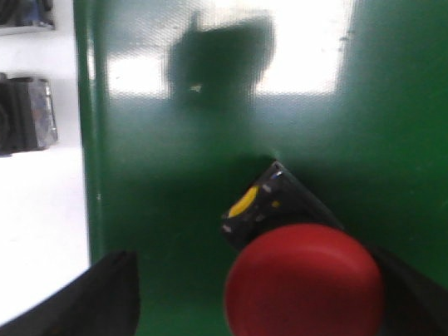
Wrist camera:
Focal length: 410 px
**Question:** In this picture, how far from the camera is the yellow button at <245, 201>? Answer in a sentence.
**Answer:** From where the picture was taken, the yellow button at <245, 201> is about 14.1 cm away.

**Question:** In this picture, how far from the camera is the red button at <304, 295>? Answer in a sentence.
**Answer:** From where the picture was taken, the red button at <304, 295> is about 9.7 cm away.

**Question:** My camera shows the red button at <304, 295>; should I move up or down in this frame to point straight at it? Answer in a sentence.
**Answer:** Pointing the TCP at the red button at <304, 295> means moving it in the image up.

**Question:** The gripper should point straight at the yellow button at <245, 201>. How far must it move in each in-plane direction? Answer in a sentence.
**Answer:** Aligning the claw with the yellow button at <245, 201> in the end effector's frame takes 0.2 cm to the right and 1.6 cm up.

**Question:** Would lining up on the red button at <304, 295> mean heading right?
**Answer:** Yes

